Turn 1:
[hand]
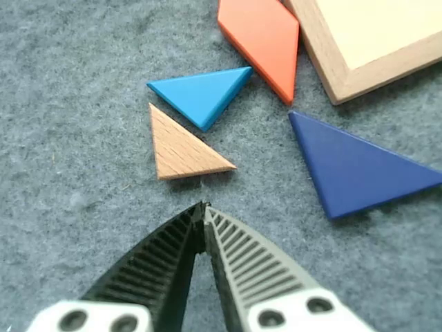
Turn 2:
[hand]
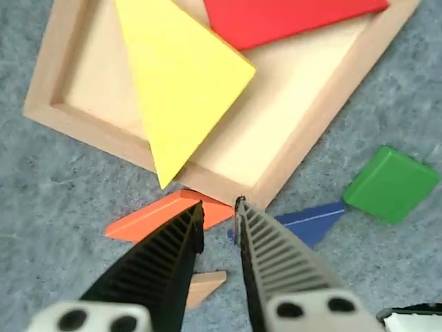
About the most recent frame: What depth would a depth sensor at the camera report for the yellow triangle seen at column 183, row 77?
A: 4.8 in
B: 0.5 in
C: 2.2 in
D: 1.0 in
A
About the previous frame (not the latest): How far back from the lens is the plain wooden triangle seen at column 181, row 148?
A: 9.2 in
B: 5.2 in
B
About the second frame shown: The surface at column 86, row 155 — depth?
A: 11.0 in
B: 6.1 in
B
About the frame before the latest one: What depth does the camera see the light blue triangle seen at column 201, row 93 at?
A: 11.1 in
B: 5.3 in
B
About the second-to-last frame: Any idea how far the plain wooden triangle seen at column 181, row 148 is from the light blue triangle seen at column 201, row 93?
1.0 in.
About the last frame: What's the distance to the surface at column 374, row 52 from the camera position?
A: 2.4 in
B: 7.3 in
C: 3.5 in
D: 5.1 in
D
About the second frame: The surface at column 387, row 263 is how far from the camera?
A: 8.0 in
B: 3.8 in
A
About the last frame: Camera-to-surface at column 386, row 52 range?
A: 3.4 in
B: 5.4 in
B
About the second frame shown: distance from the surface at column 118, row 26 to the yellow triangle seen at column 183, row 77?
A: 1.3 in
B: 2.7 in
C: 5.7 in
A
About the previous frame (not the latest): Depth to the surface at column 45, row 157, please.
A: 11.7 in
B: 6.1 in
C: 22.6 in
B
